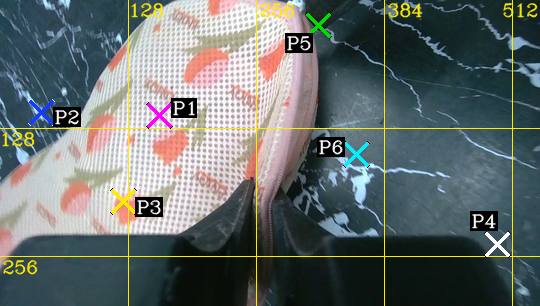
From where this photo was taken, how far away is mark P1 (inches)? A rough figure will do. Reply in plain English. Mark P1 is at a depth of 7 inches.
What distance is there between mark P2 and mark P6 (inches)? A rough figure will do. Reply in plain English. From mark P2 to mark P6 it is 11 inches.
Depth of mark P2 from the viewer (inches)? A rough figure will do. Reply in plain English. Mark P2 appears at a camera distance of 10 inches.
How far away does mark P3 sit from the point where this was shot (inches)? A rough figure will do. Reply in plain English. Seen from the camera, mark P3 lies at a depth of 6 inches.
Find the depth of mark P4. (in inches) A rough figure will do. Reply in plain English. The image puts mark P4 at a depth of 6 inches.
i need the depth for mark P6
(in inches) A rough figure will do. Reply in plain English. Mark P6 sits 7 inches from the camera.
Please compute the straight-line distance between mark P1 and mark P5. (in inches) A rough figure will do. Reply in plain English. distance from mark P1 to mark P5 is roughly 4 inches
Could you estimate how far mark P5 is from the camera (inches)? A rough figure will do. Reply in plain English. Relative to the camera, mark P5 sits at a depth of 6 inches.
